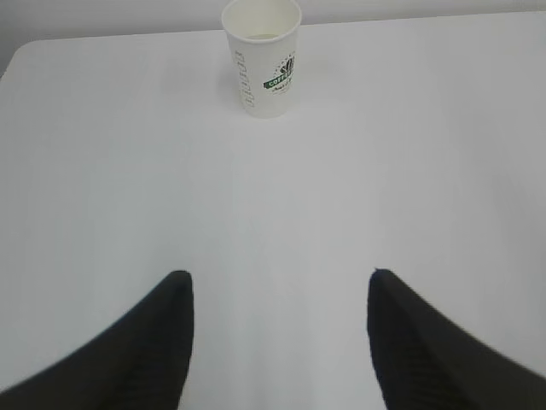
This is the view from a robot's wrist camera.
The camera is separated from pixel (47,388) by 3 in.
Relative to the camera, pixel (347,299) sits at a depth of 14 in.
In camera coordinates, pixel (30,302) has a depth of 15 in.
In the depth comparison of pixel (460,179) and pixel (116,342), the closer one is pixel (116,342).
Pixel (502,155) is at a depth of 18 in.
